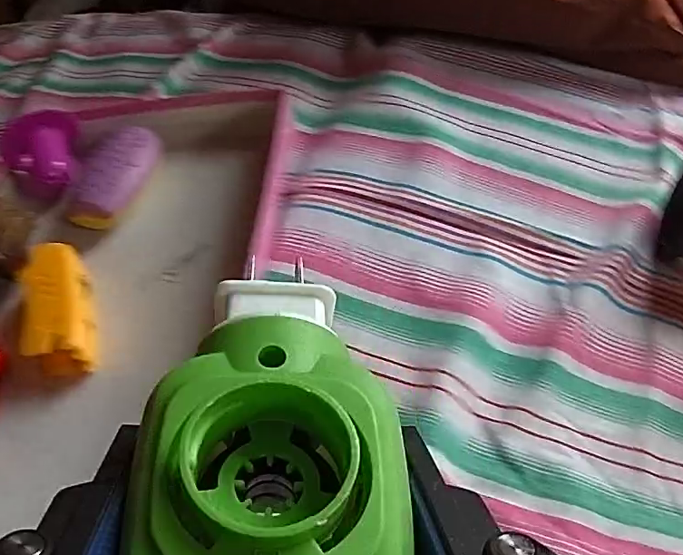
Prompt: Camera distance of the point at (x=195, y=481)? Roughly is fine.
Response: ~8 cm

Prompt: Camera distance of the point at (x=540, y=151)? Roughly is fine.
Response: ~32 cm

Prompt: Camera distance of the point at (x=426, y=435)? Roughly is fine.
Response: ~20 cm

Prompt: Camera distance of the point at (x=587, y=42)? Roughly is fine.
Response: ~36 cm

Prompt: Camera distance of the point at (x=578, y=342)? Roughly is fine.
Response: ~23 cm

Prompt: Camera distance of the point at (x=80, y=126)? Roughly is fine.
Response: ~33 cm

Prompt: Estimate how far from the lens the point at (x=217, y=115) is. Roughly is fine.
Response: ~32 cm

